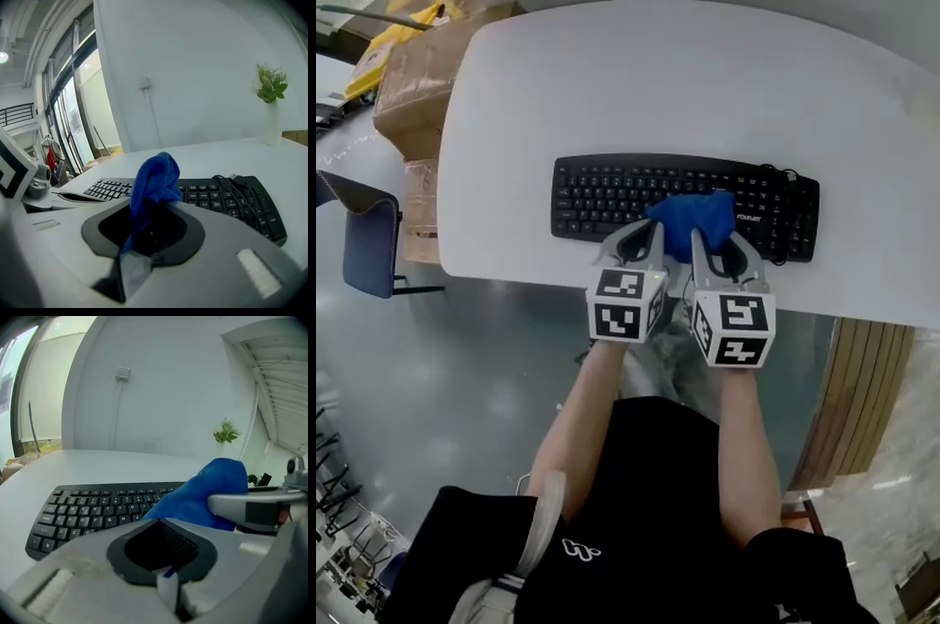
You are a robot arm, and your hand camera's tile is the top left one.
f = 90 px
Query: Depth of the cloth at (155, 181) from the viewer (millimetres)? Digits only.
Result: 80
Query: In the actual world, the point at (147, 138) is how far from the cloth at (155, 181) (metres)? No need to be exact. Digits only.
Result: 0.69
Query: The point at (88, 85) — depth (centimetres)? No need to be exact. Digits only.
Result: 104
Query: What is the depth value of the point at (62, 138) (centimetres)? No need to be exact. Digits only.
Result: 179
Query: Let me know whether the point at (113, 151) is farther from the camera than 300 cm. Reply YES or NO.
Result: NO
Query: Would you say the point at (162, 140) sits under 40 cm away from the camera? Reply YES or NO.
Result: NO
